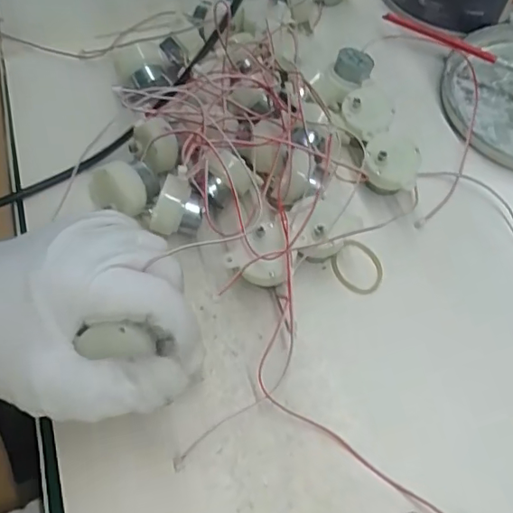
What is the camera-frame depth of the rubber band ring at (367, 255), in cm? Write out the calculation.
Edge pixels: (333, 254), (377, 290)
True span across the view ≈ 3.1 cm
Apparent span = √((377 - 333)² + (290 - 254)²) = 57 px
Focal length ≈ 540 px
Distance = focal length · true span / apparent span = 540 · 3.1 / 57 = 29.4 cm
